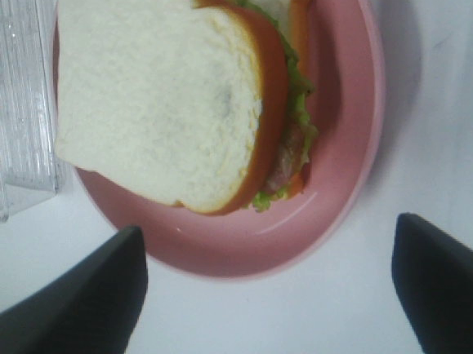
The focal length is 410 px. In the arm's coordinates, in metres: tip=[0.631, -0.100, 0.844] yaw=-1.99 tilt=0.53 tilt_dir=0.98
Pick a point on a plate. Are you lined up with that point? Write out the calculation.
Plate: pixel (343, 126)
Going straight down, the gripper lands at: (345, 169)
Offset right in the picture ≈ -0.006 m
Offset up in the picture ≈ 0.017 m
Picture right, in the arm's axes = (cos(yaw), sin(yaw)) = (cos(-1.99), sin(-1.99)) = (-0.407, -0.913)
Picture up, in the arm's axes = (-sin(yaw), cos(yaw)) = (0.913, -0.407)
Move = offset right × picture right + offset up × picture up = -0.006 × (-0.407, -0.913) + 0.017 × (0.913, -0.407) = (0.018, -0.001) m
New position = tip + move = (0.631, -0.100) + (0.018, -0.001) = (0.649, -0.101) m
Distance to move = √(0.018² + (-0.001)²) = 0.018 m
Lined up (within 0.02 m)? 0.018 < 0.02, so yes
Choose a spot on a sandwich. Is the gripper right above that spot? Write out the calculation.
Sandwich: pixel (155, 93)
Going straight down, the gripper lands at: (345, 169)
Offset right in the picture ≈ -0.080 m
Offset up in the picture ≈ 0.033 m
Picture right, in the arm's axes = (cos(yaw), sin(yaw)) = (cos(-1.99), sin(-1.99)) = (-0.407, -0.913)
Picture up, in the arm's axes = (-sin(yaw), cos(yaw)) = (0.913, -0.407)
Move = offset right × picture right + offset up × picture up = -0.080 × (-0.407, -0.913) + 0.033 × (0.913, -0.407) = (0.063, 0.060) m
New position = tip + move = (0.631, -0.100) + (0.063, 0.060) = (0.694, -0.040) m
Distance to move = √(0.063² + 0.060²) = 0.087 m
Lined up (within 0.02 m)? 0.087 ≥ 0.02, so no
